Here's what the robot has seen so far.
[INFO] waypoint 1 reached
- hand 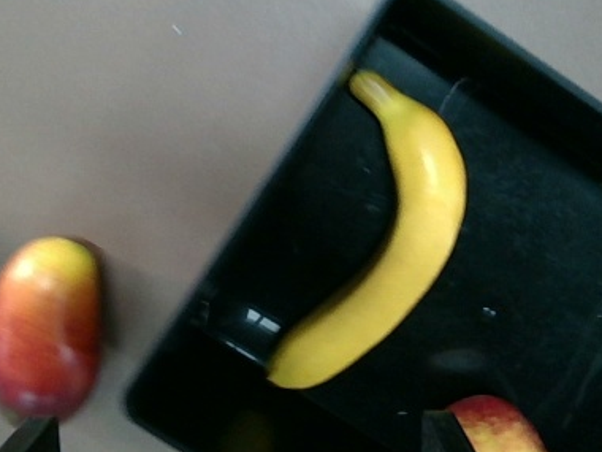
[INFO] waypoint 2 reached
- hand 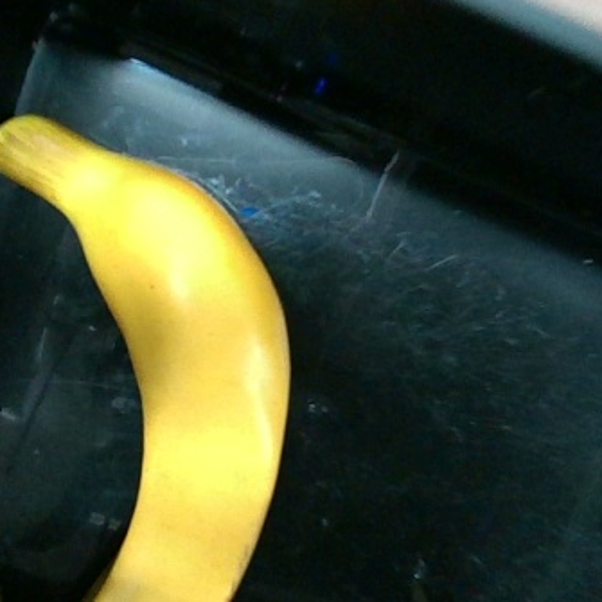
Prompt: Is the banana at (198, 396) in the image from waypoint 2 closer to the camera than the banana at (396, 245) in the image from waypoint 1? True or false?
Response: True

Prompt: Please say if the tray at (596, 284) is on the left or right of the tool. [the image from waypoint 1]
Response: Right

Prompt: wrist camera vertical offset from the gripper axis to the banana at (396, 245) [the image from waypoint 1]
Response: Up by 2 centimeters

